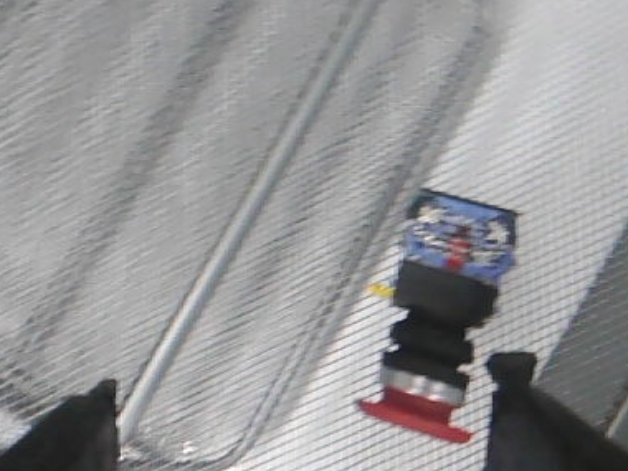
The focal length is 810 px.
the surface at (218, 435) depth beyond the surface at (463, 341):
13 centimeters
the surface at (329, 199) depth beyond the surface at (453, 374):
13 centimeters
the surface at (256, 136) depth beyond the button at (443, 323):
13 centimeters
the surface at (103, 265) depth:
39 centimeters
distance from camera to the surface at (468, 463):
36 centimeters
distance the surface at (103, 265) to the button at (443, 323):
20 centimeters
